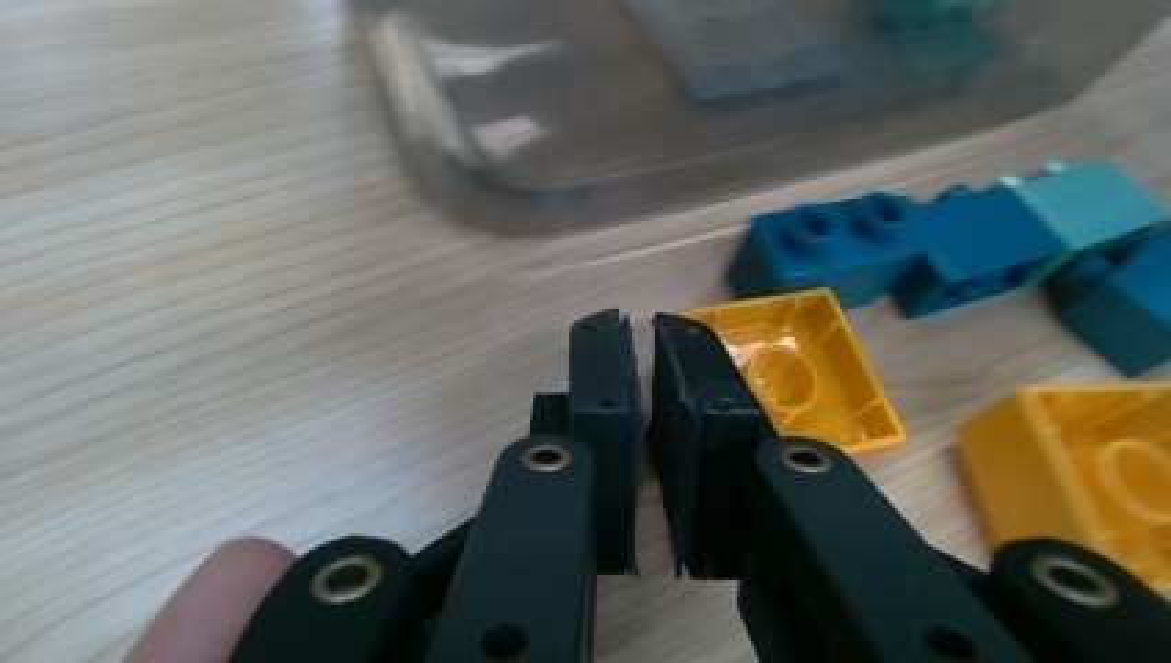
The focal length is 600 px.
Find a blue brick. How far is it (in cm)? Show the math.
Position in the image: (835, 244)
Edges: (729, 267), (915, 243)
Apparent size = √((915 - 729)² + (267 - 243)²) = 188 px
Actual size ≈ 3.6 cm
Depth = focal length × actual size / apparent size = 600 × 3.6 / 188 = 11.5 cm
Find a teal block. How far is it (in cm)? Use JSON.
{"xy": [1092, 203], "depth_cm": 13.0}
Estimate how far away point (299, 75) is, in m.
0.15
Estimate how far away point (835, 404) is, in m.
0.10
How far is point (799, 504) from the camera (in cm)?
6.0
